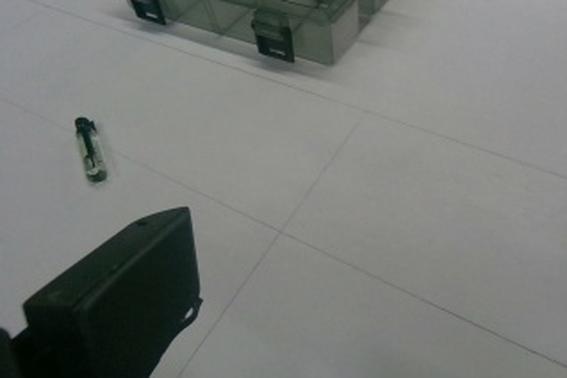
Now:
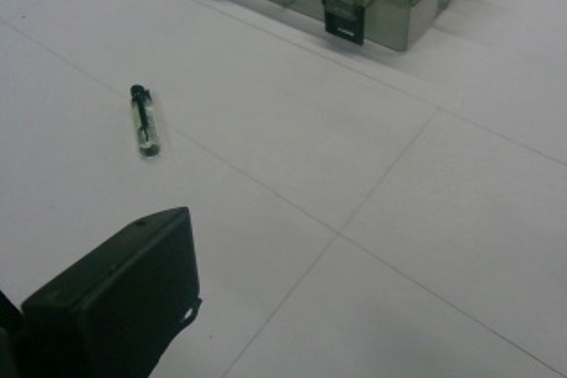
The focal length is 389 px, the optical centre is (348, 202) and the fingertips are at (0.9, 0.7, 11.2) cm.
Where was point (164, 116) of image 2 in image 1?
[109, 143]
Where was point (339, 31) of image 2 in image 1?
[272, 51]
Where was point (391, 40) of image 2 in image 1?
[319, 55]
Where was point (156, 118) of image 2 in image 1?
[101, 146]
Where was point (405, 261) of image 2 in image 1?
[345, 249]
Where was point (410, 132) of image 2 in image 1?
[342, 135]
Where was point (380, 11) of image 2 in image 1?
[306, 30]
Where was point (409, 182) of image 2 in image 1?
[343, 179]
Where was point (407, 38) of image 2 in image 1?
[333, 52]
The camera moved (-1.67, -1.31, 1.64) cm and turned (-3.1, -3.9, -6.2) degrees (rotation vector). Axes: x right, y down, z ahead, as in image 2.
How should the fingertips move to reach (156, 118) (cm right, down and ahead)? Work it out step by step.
Same point in image 1: (101, 146)
Lens distortion: small
Corrected for the turn = (101, 146) rotated by (3.1, 3.9, 6.2) degrees = (142, 103)
Parallax in y = 103 - 118 = -15 px
Pixels from centre = 103 - 202 = -99 px
Depth = (focal length * move down - pixels from centre * move ahead) / parallax = (389 * (-1.31) - (-99) * 1.64) / (-15) = (-509.59 - (-162.36)) / (-15) = -347.23 / (-15) = 23.1 cm
Right of the camera ~ -11.6 cm
Down from the camera ~ -5.1 cm
Offset = (right, down, depth) - fingertips = (-11.6, -5.1, 23.1) - (0.9, 0.7, 11.2) = (-12.5, -5.8, 11.9) cm
Between the fingers? no
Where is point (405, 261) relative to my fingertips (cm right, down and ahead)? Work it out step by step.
Same point in image 1: (345, 249)
Lens distortion: small
Corrected for the turn = (345, 249) rotated by (3.1, 3.9, 6.2) degrees = (367, 229)
Parallax in x = 367 - 405 = -38 px
Pixels from centre = 367 - 348 = 19 px
Depth = (focal length * move right - pixels from centre * move ahead) / parallax = (389 * (-1.67) - 19 * 1.64) / (-38) = (-649.63 - 31.16) / (-38) = -680.79 / (-38) = 17.9 cm
Right of the camera = (x - centre x) * depth / focal length = (405 - 348) * 17.9 / 389 = 2.6 cm
Down from the camera = (y - centre y) * depth / focal length = (261 - 202) * 17.9 / 389 = 2.7 cm
Offset = (right, down, depth) - fingertips = (2.6, 2.7, 17.9) - (0.9, 0.7, 11.2) = (1.7, 2.0, 6.7) cm
Between the fingers? no
